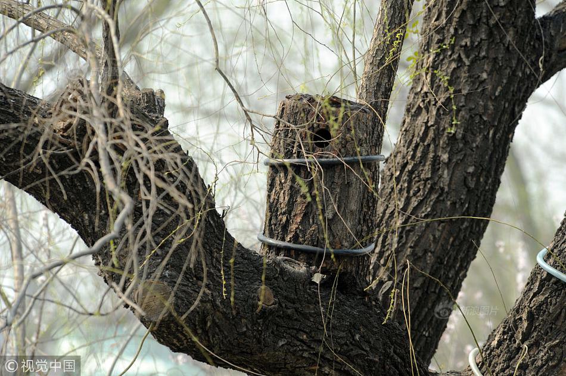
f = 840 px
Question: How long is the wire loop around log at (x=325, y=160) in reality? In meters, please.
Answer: It measures roughly 0.195 m.

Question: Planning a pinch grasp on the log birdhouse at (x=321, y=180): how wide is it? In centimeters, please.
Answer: Approximately 17.8 cm.

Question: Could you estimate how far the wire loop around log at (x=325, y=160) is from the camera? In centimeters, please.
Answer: Roughly 133.6 cm.

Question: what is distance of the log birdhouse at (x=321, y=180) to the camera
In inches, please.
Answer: The camera is 53.7 in from the log birdhouse at (x=321, y=180).

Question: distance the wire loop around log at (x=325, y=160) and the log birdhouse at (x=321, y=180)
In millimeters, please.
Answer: It comes to 42 mm.

